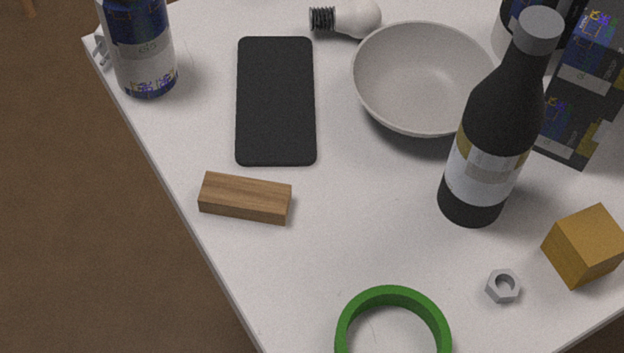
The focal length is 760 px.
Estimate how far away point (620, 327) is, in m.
1.515
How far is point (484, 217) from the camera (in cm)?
66.5
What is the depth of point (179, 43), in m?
0.789
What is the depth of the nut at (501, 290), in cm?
65.7
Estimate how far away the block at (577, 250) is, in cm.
63.0
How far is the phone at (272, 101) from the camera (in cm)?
74.1
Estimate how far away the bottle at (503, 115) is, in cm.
55.8
